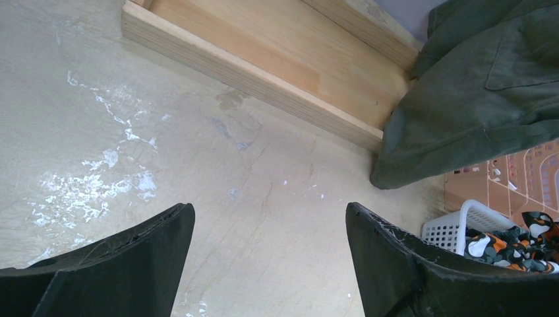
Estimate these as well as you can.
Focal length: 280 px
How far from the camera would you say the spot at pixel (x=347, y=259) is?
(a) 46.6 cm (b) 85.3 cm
a

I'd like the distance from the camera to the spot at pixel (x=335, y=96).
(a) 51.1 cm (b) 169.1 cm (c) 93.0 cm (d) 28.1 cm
a

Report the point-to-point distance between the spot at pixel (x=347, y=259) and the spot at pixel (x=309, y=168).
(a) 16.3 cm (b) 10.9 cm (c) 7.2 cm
a

